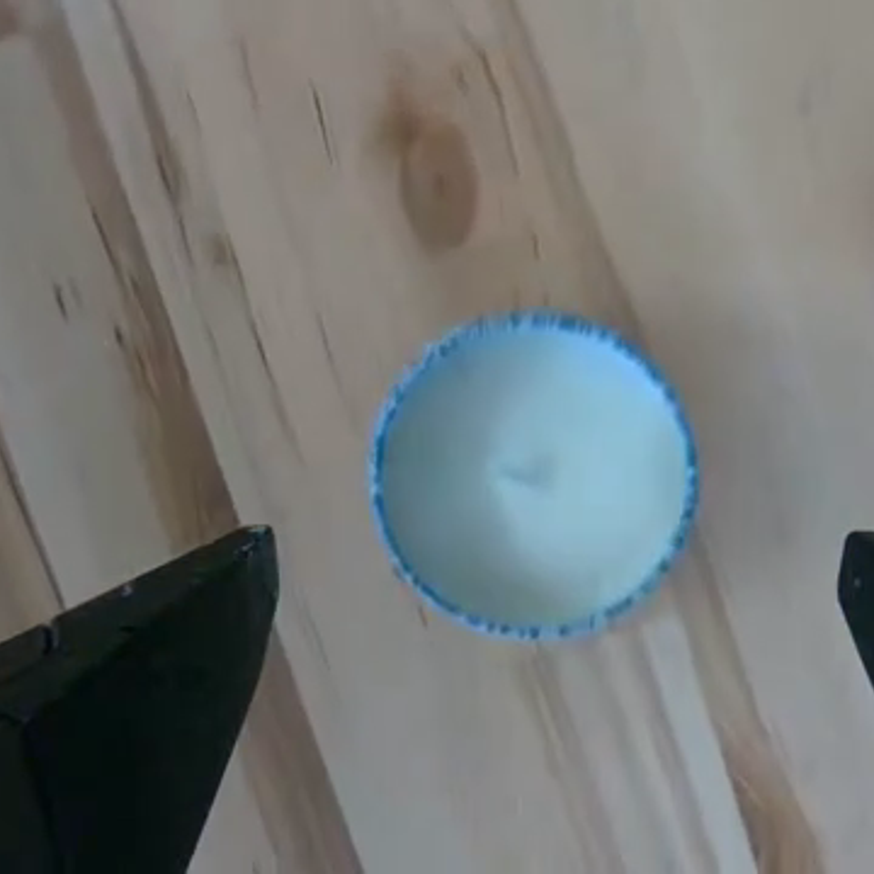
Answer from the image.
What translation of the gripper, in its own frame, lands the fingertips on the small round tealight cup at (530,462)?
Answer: Approximately 0.3cm left, 0.1cm up and 4.3cm forward.
